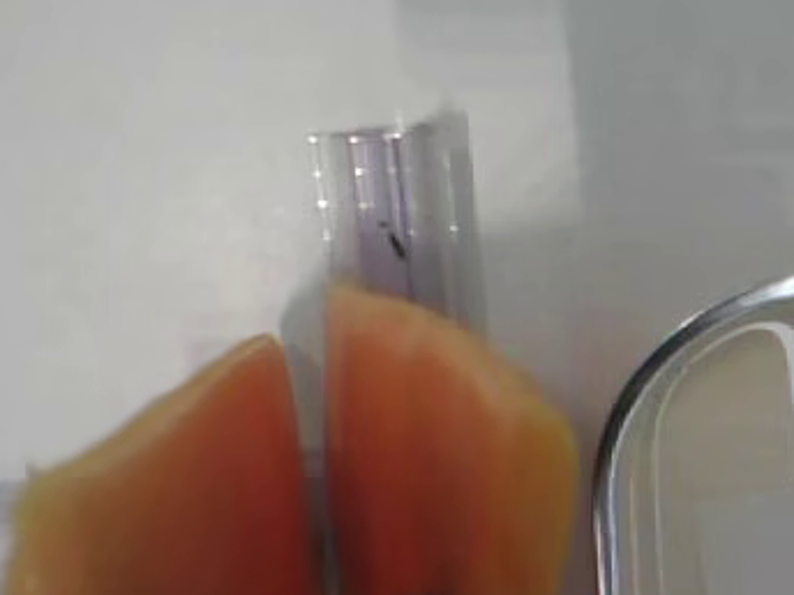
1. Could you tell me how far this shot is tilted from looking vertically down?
12 deg.
